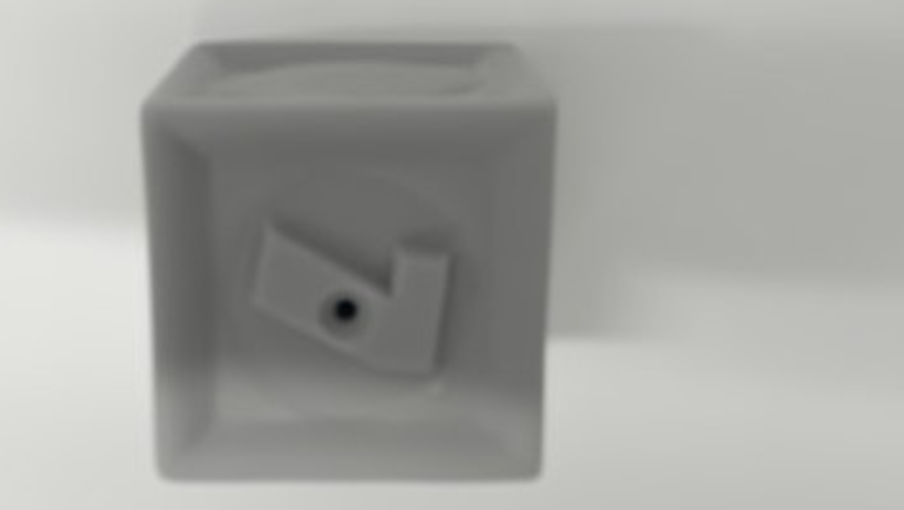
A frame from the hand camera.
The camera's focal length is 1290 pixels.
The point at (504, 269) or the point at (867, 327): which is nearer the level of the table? the point at (867, 327)
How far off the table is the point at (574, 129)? 0.0 centimeters
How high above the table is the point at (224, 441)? 5.1 centimeters
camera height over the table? 21.7 centimeters
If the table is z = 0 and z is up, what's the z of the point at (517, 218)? 5.1 centimeters
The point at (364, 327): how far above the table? 5.1 centimeters
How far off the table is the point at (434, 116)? 5.2 centimeters
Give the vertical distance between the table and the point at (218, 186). 5.3 centimeters
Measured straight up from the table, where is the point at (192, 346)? 5.3 centimeters
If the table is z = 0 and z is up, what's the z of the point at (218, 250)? 5.2 centimeters
